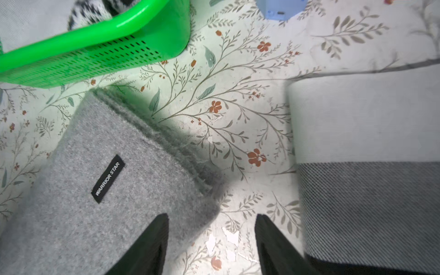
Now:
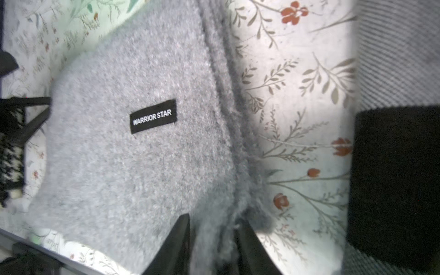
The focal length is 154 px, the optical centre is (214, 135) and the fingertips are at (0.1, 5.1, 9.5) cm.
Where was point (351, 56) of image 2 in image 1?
[297, 199]
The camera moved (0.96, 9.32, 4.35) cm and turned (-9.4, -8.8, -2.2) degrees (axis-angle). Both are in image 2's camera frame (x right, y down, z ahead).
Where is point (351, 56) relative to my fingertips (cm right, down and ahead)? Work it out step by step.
Match in image 1: (297, 199)
Lens distortion: small, but non-square pixels can throw off triangulation
Depth by eye ≈ 11.1 cm
Right of the camera ≈ 9.9 cm
Down from the camera ≈ -5.3 cm
From the fingertips = (right, down, depth) - fingertips = (9.9, -5.3, 11.1) - (0.1, 5.1, 9.5) = (9.8, -10.4, 1.6) cm
Is that point where the fingertips would close? no
